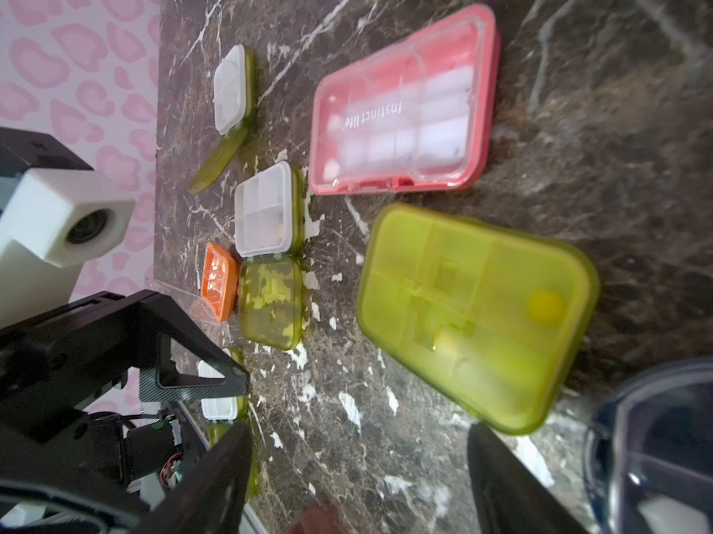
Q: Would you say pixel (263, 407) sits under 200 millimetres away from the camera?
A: no
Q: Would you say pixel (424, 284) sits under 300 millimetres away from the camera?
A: yes
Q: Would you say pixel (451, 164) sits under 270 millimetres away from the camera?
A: yes
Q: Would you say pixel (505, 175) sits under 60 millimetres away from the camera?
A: no
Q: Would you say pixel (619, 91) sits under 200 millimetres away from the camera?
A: yes
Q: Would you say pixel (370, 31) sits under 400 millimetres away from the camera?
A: yes
